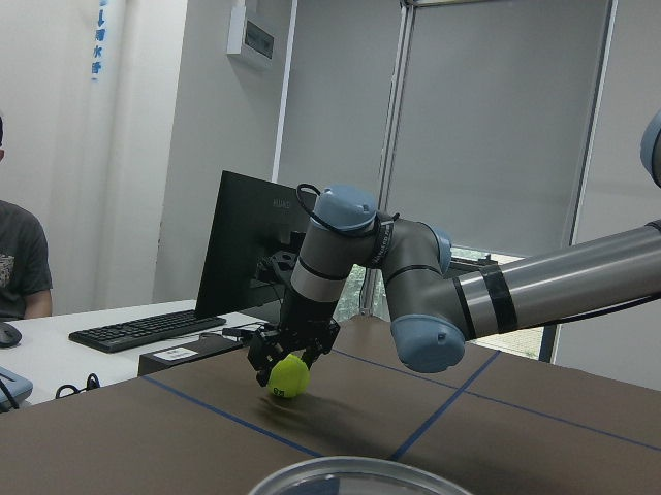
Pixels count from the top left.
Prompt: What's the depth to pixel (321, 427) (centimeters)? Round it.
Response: About 65 cm.

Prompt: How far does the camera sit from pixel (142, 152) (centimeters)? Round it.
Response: About 224 cm.

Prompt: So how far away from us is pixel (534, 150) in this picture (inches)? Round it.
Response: About 90 in.

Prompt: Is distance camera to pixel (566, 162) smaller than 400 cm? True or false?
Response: True.

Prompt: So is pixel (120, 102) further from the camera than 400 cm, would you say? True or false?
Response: False.

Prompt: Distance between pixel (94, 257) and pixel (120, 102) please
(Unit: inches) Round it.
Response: About 30 in.

